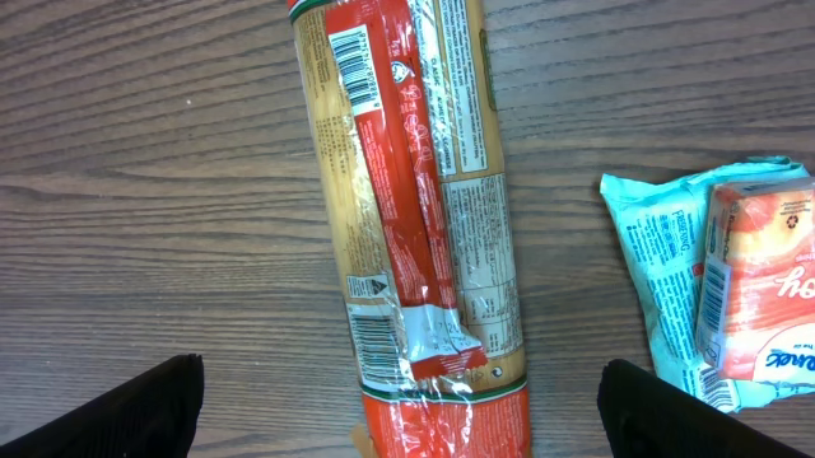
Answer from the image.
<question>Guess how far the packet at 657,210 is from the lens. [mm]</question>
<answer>171 millimeters</answer>
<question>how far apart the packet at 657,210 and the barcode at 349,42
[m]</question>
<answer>0.143 meters</answer>
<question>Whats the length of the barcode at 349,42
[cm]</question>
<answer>3.2 centimeters</answer>
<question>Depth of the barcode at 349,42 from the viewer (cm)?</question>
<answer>16.1 centimeters</answer>
